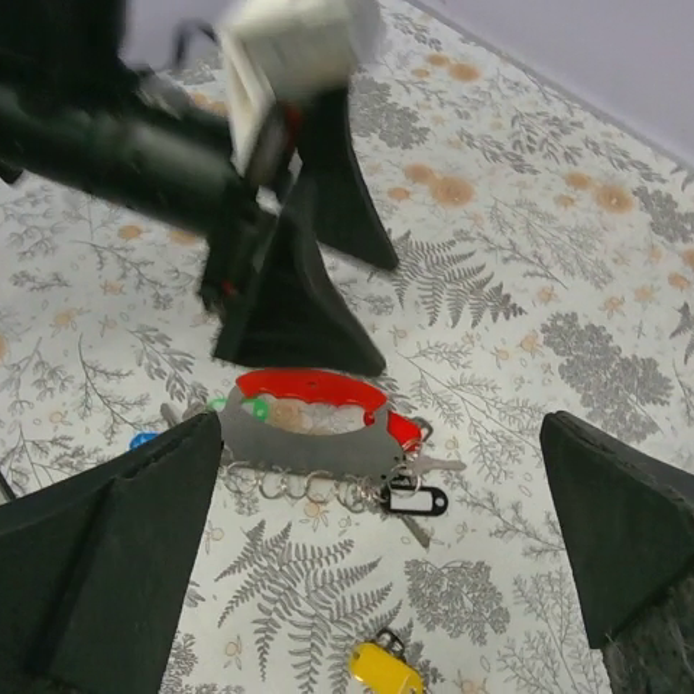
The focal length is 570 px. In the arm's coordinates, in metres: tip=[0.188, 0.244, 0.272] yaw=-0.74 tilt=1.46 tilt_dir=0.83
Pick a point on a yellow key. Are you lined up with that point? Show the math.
Yellow key: at (375, 665)
Spot straight below the gripper: (372, 605)
Offset right in the image ≈ 0.003 m
Offset up in the image ≈ -0.036 m
Image right, in the arm's axes = (cos(yaw), sin(yaw)) = (cos(-0.74), sin(-0.74)) = (0.738, -0.674)
Image up, in the arm's axes = (-sin(yaw), cos(yaw)) = (0.674, 0.738)
Move = offset right × image right + offset up × image up = 0.003 × (0.738, -0.674) + (-0.036) × (0.674, 0.738) = (-0.022, -0.029) m
Target = tip + move = (0.188, 0.244) + (-0.022, -0.029) = (0.166, 0.215) m
Distance to move = √((-0.022)² + (-0.029)²) = 0.036 m
Lined up (within 0.02 m)? 0.036 ≥ 0.02, so no
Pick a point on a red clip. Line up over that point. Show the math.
Red clip: at (311, 386)
Spot straight below the gripper: (372, 605)
Offset right in the image ≈ -0.051 m
Offset up in the image ≈ 0.158 m
Image right, in the arm's axes = (cos(yaw), sin(yaw)) = (cos(-0.74), sin(-0.74)) = (0.738, -0.674)
Image up, in the arm's axes = (-sin(yaw), cos(yaw)) = (0.674, 0.738)
Move = offset right × image right + offset up × image up = -0.051 × (0.738, -0.674) + 0.158 × (0.674, 0.738) = (0.069, 0.151) m
Target = tip + move = (0.188, 0.244) + (0.069, 0.151) = (0.257, 0.395) m
Distance to move = √(0.069² + 0.151²) = 0.166 m
Already lined up (within 0.02 m)? 0.166 ≥ 0.02, so no
